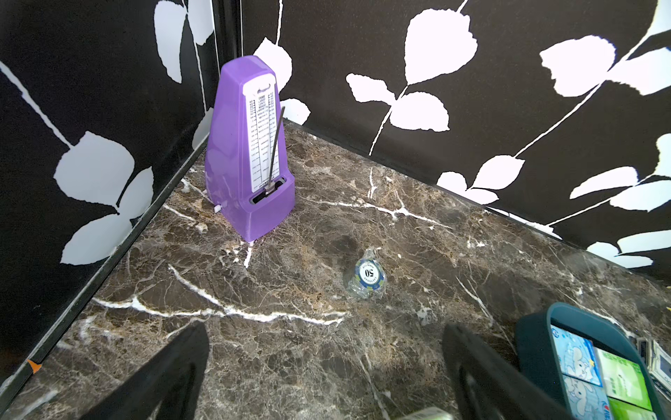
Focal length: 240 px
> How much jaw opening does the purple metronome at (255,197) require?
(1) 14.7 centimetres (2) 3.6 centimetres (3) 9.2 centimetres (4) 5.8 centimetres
3
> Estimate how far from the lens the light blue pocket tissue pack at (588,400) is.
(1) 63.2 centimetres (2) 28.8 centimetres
2
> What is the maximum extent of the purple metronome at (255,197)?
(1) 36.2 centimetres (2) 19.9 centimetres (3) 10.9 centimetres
2
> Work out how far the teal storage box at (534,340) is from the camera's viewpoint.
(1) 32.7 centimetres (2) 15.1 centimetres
1
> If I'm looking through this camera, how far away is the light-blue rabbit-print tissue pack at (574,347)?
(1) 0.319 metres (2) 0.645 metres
1
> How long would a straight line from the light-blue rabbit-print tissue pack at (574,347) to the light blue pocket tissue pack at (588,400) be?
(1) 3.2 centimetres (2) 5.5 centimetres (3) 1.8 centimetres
2
